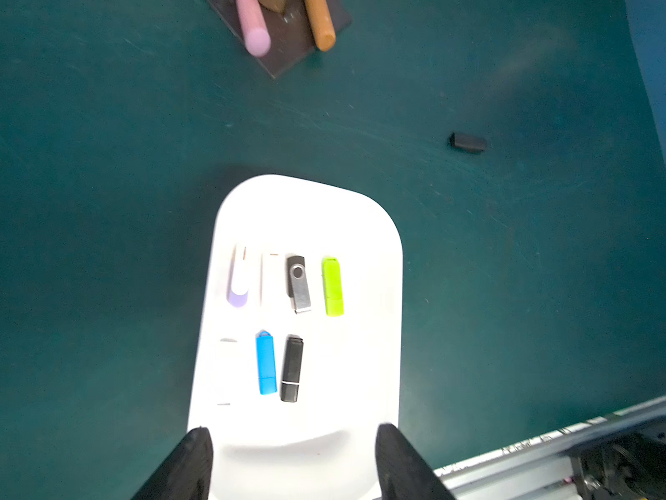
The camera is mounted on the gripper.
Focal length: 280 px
[request] If I'm looking through this camera, how far away is the blue USB drive?
[reply] 10.5 in
[request] Relative to the TCP, is the blue USB drive off to the right? Yes or no?
[reply] No
